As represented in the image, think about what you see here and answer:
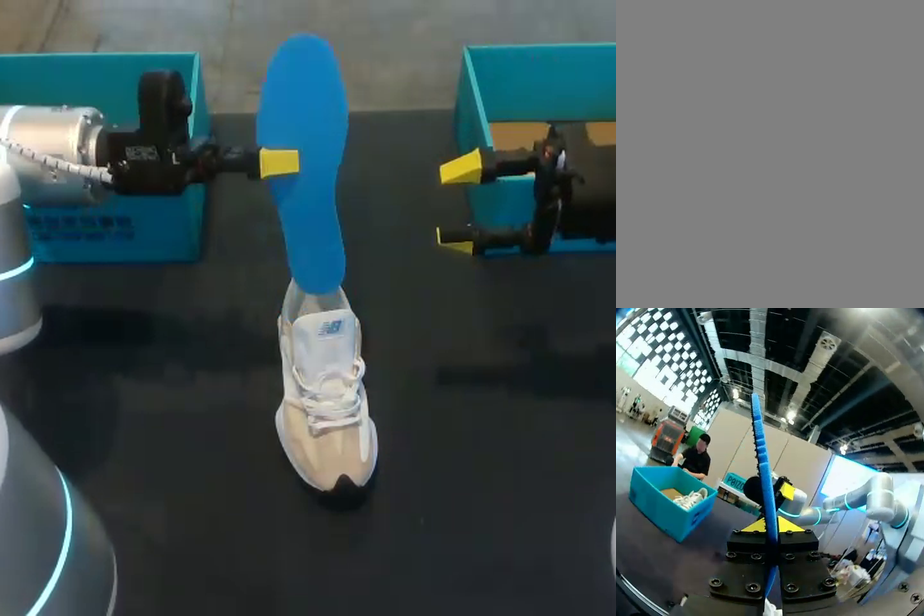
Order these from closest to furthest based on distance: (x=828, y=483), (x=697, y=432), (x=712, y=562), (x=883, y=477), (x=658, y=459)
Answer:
(x=712, y=562) → (x=883, y=477) → (x=828, y=483) → (x=658, y=459) → (x=697, y=432)

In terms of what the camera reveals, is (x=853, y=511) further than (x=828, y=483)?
Yes

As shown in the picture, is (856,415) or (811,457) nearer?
(811,457)

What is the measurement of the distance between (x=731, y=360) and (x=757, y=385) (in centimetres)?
198.4

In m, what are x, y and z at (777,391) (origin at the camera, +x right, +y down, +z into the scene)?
(0.359, -3.705, 6.400)

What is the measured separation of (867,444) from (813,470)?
5.49m

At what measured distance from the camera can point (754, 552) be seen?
72 millimetres

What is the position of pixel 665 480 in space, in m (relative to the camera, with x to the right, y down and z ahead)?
(-0.563, 0.097, 0.562)

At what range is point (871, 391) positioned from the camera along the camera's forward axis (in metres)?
3.25

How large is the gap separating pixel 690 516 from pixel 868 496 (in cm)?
64.7

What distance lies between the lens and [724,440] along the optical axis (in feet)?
8.15

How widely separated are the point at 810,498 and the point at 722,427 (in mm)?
2125

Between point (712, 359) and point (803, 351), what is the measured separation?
4.73 meters

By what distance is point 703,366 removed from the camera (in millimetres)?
5449

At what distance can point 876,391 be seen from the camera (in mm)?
3039

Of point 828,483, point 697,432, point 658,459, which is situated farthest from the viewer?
point 697,432

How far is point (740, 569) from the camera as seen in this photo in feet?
0.18

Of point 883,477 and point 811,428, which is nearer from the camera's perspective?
point 883,477

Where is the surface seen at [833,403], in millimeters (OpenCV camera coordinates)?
(2767, -2620, 5136)

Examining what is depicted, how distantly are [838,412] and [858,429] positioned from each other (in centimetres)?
130.7

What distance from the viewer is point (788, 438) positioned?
7.757 ft

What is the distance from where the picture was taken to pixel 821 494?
2125 millimetres

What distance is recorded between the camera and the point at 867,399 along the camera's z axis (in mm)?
3611
